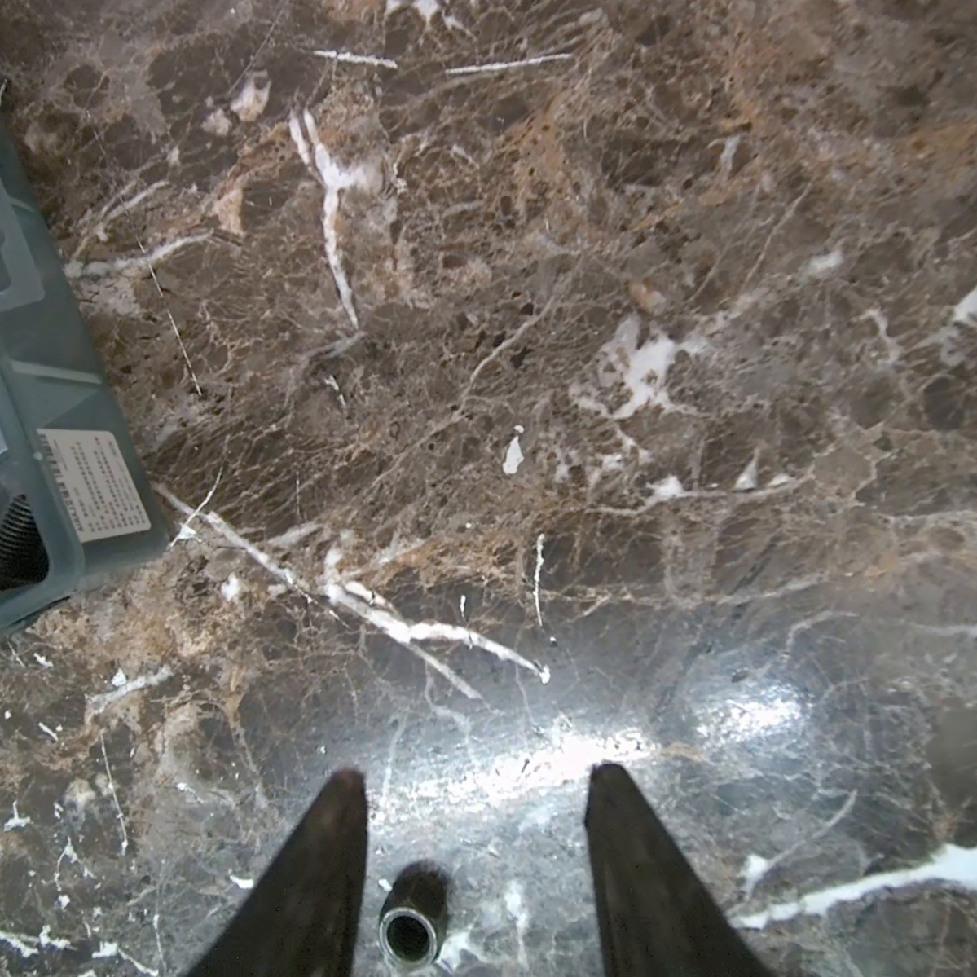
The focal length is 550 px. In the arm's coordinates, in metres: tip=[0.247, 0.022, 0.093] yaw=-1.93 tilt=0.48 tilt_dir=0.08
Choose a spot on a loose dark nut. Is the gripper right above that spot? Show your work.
Loose dark nut: at (413, 926)
Where the gripper would land: (536, 644)
Gap right in the image ≈ -0.039 m
Gap up in the image ≈ -0.092 m
Image right, in the arm's axes = (cos(yaw), sin(yaw)) = (cos(-1.93), sin(-1.93)) = (-0.352, -0.936)
Image up, in the arm's axes = (-sin(yaw), cos(yaw)) = (0.936, -0.352)
Move = gap right · image right + gap up · image up = -0.039 · (-0.352, -0.936) + (-0.092) · (0.936, -0.352) = (-0.072, 0.069) m
New position = tip + move = (0.247, 0.022) + (-0.072, 0.069) = (0.175, 0.091) m
Length of the move = √((-0.072)² + 0.069²) = 0.100 m
Lined up (within 0.02 m)? 0.100 ≥ 0.02, so no
